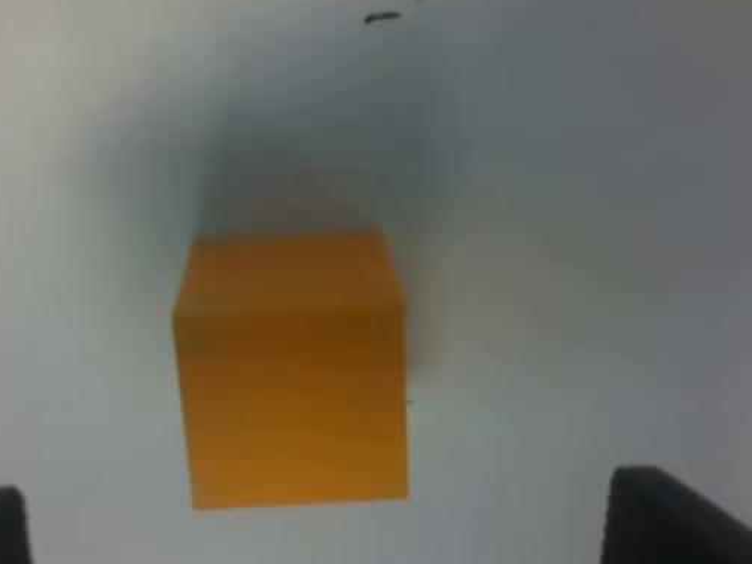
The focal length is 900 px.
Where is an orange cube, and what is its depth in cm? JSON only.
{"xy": [286, 323], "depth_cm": 15.6}
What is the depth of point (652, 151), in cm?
18.8
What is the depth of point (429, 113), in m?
0.186
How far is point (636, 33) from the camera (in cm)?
18.1
